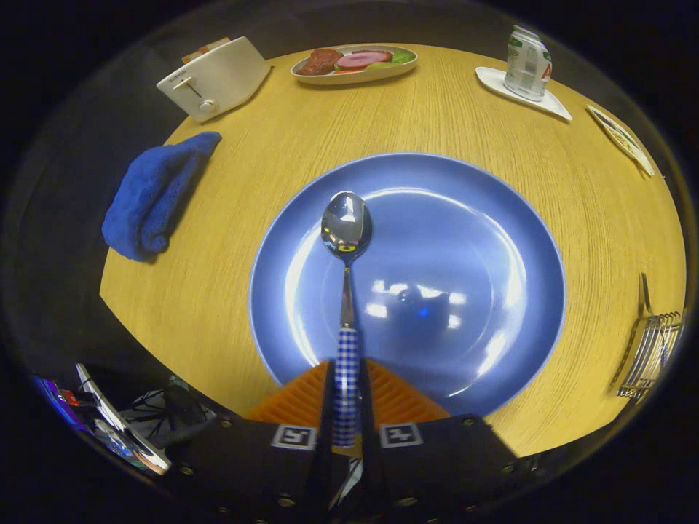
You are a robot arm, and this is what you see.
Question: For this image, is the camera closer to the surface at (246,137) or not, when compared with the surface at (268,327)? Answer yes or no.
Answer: no

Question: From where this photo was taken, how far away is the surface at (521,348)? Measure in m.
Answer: It's about 0.113 m away.

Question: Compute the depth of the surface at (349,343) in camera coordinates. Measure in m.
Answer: 0.137 m, roughly.

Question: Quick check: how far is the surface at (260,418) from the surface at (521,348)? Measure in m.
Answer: About 0.153 m, straight-line.

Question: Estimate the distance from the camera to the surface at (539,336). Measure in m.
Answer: Around 0.107 m.

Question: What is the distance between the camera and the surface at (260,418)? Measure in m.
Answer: 0.073 m from the camera.

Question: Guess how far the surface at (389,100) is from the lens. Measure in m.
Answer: Looks like 0.212 m.

